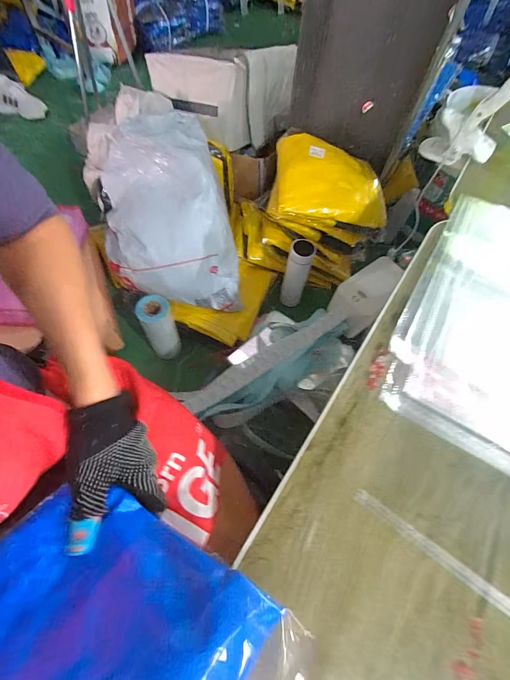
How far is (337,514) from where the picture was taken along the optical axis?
1.098 ft

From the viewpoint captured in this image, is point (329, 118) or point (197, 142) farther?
point (329, 118)

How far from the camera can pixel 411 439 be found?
0.38 metres

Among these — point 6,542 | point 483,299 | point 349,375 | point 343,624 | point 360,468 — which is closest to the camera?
point 6,542

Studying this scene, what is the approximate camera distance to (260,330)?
90.5 cm

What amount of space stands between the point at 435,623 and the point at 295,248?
2.358 feet

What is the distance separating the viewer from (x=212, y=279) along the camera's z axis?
2.686 ft

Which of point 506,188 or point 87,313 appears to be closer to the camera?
point 87,313

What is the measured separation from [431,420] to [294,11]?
8.611 ft

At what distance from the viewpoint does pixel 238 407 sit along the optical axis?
784 mm

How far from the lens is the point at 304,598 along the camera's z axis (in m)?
0.30

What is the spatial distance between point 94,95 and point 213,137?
76.1 centimetres

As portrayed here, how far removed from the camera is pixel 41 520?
0.893ft

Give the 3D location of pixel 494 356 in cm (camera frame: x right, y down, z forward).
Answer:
(32.9, 2.3, 43.9)

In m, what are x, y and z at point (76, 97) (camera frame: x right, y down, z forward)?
(-0.733, -0.994, 1.309)

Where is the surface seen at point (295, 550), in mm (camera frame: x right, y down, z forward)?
(40, 210, 319)

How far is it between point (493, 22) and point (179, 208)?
247.9cm

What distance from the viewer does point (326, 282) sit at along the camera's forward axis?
1.01 m

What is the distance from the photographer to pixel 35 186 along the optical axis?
11.40 inches

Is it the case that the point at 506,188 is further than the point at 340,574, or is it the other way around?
the point at 506,188

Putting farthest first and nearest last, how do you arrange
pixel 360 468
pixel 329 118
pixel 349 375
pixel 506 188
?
pixel 329 118 > pixel 506 188 > pixel 349 375 > pixel 360 468

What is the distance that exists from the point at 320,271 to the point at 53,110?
1314mm

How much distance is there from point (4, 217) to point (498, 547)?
55.6 centimetres
